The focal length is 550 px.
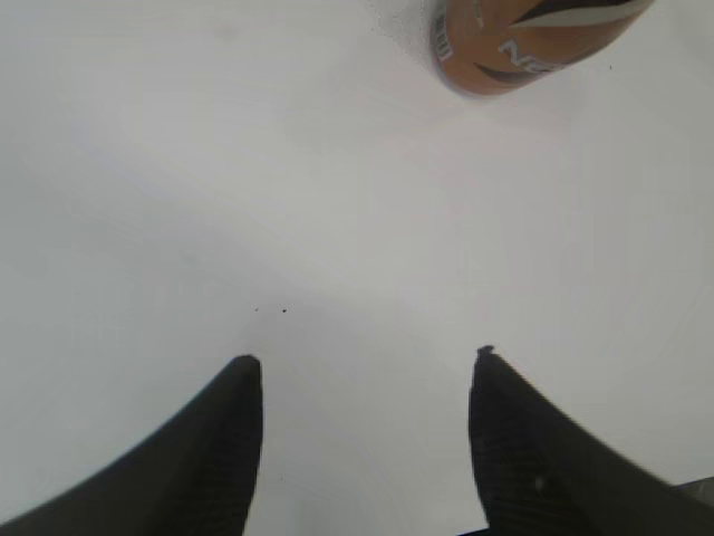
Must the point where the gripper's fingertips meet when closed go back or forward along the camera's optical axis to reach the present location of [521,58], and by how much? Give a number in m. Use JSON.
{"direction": "forward", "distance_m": 0.089}

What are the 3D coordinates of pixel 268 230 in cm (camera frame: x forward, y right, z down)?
(25.5, -4.1, -0.9)

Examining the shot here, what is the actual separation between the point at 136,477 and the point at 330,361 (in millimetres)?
196

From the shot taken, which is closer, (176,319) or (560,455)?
(560,455)

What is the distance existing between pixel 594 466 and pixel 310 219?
7.70 inches

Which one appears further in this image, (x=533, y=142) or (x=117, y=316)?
(x=533, y=142)

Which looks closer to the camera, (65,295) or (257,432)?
(257,432)

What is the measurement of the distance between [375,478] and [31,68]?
0.242 metres

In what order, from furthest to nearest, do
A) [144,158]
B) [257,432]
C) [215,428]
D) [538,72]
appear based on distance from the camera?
[144,158] → [538,72] → [257,432] → [215,428]

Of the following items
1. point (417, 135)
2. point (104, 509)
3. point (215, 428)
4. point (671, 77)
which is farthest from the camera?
point (671, 77)

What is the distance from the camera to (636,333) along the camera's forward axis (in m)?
0.308

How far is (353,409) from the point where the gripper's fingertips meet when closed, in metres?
0.159

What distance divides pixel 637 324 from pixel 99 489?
30.3 cm

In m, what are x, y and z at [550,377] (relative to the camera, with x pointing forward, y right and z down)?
(0.297, 0.104, 0.069)

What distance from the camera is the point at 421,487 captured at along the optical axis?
28.5 centimetres

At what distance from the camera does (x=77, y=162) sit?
234 mm

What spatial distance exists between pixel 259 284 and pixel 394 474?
0.392 feet

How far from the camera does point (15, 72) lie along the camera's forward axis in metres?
0.226

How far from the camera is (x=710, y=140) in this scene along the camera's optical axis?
0.309 meters

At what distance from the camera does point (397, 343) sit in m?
0.275

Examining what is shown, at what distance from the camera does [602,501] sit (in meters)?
0.068

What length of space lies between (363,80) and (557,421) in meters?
0.204

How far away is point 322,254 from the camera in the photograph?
26.2cm

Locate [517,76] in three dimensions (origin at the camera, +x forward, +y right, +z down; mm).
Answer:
(228, 66, -72)

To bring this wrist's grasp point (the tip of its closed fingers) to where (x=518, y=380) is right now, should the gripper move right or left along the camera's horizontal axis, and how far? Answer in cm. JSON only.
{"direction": "right", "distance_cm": 2.8}

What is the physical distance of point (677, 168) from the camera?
306 millimetres

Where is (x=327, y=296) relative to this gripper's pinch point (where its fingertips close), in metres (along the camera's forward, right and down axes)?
(0.144, -0.017, -0.010)
